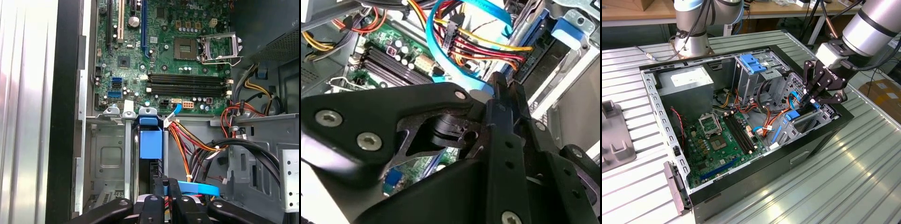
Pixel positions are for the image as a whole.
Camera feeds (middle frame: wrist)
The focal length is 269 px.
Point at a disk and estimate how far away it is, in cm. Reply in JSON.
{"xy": [570, 26], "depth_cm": 14.5}
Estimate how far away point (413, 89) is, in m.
0.101
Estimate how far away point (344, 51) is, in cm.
35.8
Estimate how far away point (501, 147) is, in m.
0.090
